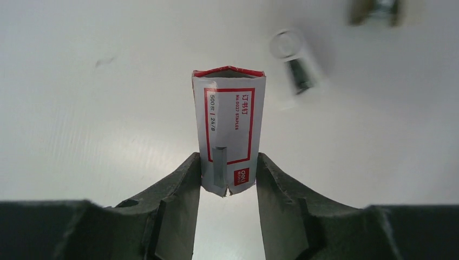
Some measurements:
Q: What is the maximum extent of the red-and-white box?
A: 7.2 cm
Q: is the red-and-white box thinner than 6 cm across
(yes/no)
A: Yes
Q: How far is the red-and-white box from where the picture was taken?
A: 11.4 cm
